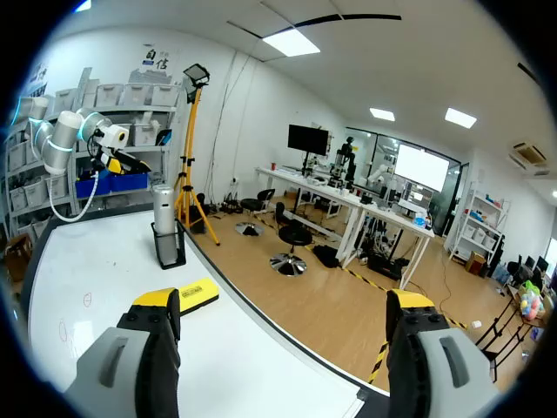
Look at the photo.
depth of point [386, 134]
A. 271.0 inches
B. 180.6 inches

B. 180.6 inches

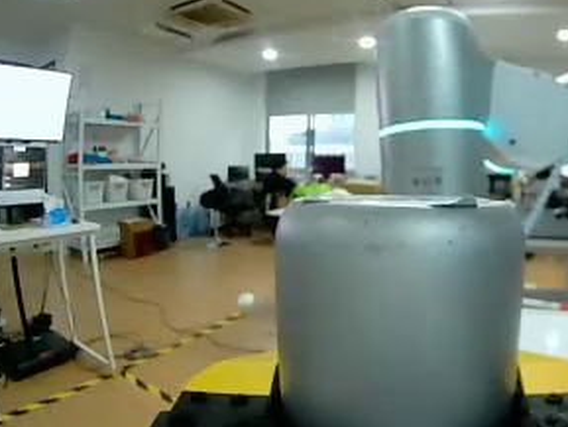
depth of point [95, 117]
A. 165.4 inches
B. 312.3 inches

A. 165.4 inches

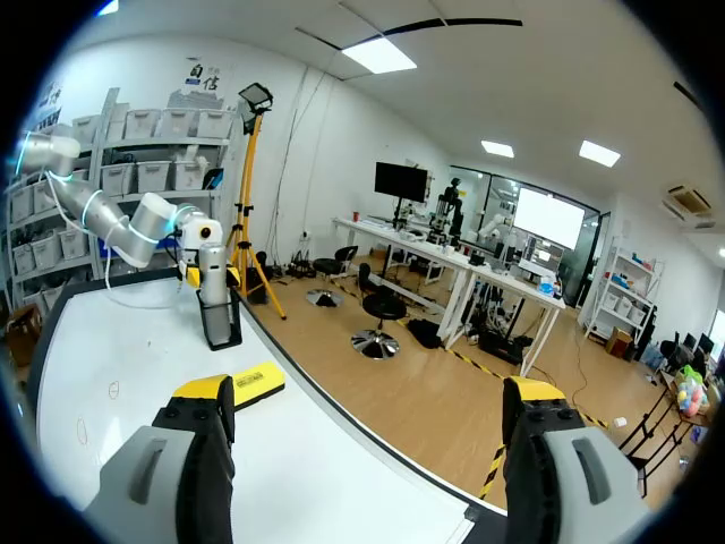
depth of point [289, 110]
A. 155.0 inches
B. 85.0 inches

B. 85.0 inches

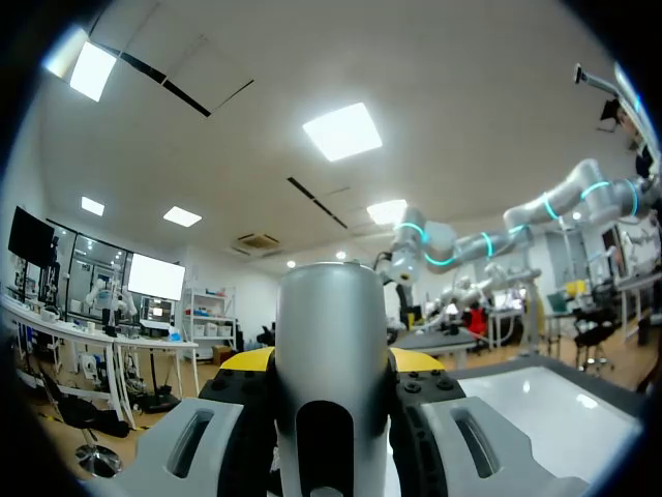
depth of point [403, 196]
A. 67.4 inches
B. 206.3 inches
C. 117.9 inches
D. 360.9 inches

C. 117.9 inches

